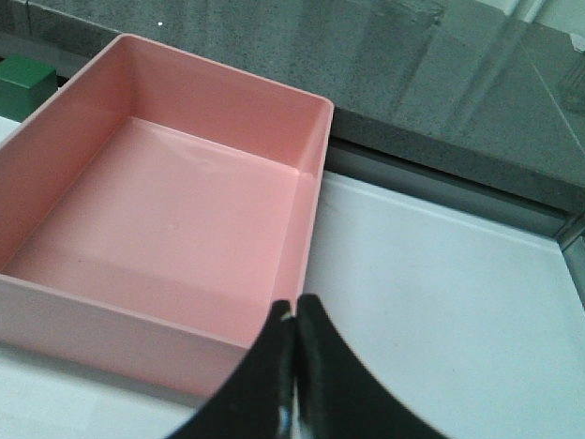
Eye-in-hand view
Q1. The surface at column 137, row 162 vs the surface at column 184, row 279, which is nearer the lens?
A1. the surface at column 184, row 279

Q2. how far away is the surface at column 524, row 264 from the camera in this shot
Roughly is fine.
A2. approx. 573 millimeters

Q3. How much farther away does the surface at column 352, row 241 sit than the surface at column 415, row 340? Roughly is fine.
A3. approx. 68 millimeters

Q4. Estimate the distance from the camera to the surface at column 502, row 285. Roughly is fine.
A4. approx. 535 millimeters

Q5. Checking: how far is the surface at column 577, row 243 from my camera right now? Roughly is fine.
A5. approx. 591 millimeters

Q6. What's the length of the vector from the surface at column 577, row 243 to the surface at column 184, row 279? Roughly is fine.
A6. approx. 491 millimeters

